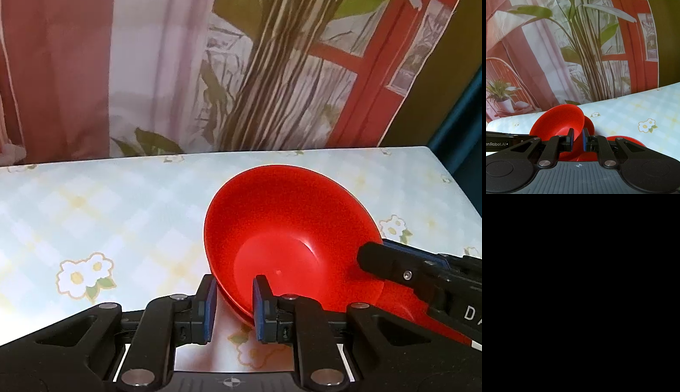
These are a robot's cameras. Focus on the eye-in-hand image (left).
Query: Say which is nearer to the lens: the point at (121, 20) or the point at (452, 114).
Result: The point at (121, 20) is the nearer one.
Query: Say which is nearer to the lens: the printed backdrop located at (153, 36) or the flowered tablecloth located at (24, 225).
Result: The flowered tablecloth is the nearer one.
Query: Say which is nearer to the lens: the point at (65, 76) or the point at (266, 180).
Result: The point at (266, 180) is the nearer one.
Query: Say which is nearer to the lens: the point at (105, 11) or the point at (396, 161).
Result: The point at (105, 11) is the nearer one.
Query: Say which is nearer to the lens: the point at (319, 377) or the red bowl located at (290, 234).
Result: The point at (319, 377) is the nearer one.
